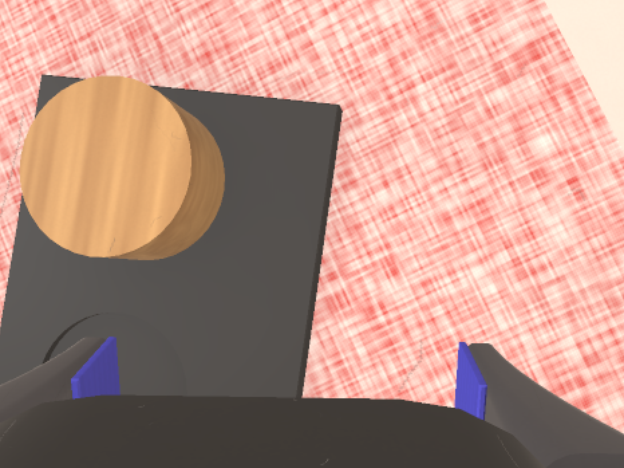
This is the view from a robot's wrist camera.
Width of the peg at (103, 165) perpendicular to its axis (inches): 2.0 in
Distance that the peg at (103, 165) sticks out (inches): 1.1 in
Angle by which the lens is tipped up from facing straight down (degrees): 11°
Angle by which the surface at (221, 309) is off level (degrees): 0°
